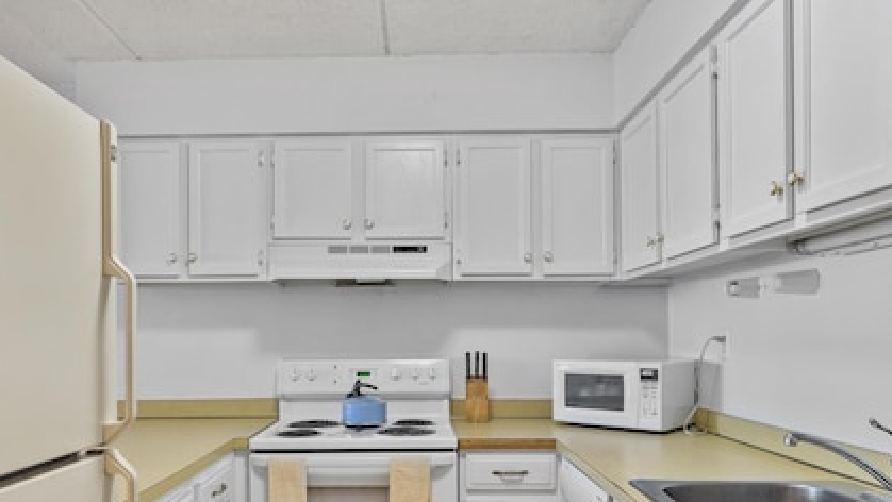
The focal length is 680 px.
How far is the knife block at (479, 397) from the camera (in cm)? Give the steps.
Edge pixels: (478, 376), (477, 423)
True size ≈ 21.3 cm
Apparent size = sqrt((478 - 477)^2 + (423 - 376)^2) = 47 px
Depth = focal length * true size / apparent size = 680 * 21.3 / 47 = 308.2 cm
